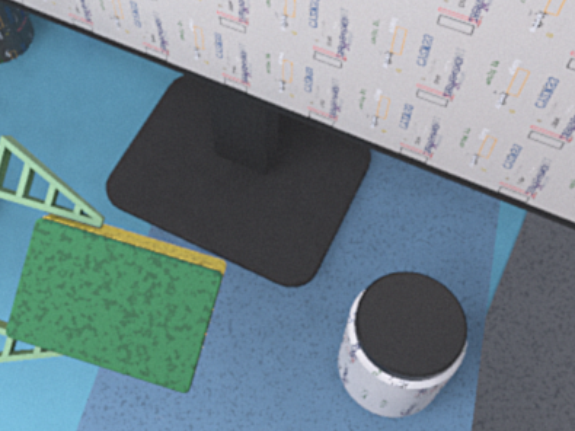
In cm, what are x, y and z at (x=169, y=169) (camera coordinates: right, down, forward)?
(-11.4, -4.4, 73.5)

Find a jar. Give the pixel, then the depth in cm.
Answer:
(402,342), 55.6 cm

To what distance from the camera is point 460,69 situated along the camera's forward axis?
0.48m

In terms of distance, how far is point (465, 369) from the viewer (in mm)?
671

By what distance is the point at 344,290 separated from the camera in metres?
0.70

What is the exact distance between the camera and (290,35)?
1.700 ft

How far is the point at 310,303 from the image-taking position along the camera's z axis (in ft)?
2.27

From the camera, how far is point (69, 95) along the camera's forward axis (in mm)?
783

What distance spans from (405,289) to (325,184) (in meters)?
0.18

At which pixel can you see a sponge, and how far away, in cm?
(115, 300), 38.1 cm

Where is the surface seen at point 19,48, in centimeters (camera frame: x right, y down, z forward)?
(-28.7, -17.9, 79.1)

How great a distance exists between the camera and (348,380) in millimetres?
632

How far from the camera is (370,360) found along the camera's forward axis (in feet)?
1.84
